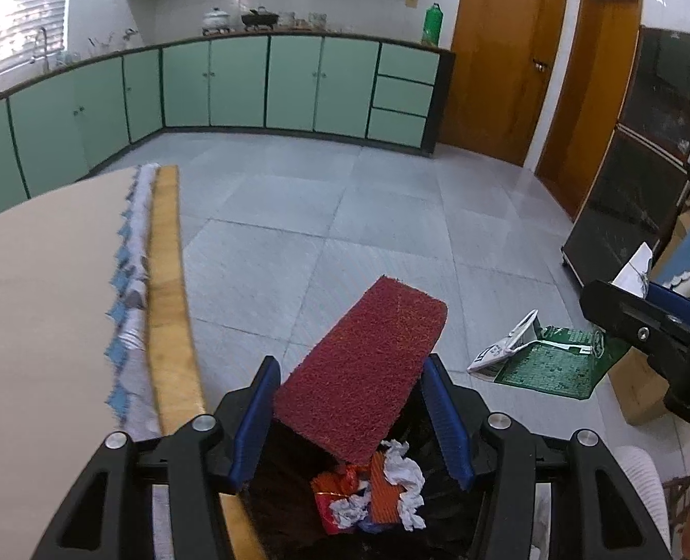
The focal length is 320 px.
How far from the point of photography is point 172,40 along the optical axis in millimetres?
1904

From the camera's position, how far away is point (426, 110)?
1.738m

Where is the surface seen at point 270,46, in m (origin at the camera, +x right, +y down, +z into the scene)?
(-0.490, -1.506, 1.582)

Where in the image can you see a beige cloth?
(27, 310)

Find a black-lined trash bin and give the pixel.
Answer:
(299, 536)

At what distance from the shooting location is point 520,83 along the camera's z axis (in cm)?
184.5

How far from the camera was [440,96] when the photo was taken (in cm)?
165.9

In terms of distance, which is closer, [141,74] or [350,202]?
[350,202]

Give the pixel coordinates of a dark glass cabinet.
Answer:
(655, 156)

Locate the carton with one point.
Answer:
[541,361]

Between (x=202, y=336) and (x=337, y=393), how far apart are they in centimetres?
77.2

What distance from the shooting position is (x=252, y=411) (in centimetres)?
8.5

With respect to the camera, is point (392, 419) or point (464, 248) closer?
point (392, 419)

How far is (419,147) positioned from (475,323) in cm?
143.4

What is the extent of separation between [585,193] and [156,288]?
2.459 metres

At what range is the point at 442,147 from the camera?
2218 mm

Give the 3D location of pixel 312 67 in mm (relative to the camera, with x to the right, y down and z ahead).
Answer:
(-214, -1347, 1657)

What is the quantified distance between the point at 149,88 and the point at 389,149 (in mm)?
1866

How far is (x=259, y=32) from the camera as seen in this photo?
1.523 metres

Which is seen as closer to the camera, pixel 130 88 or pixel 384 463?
pixel 384 463

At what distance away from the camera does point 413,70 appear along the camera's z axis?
1.580 metres
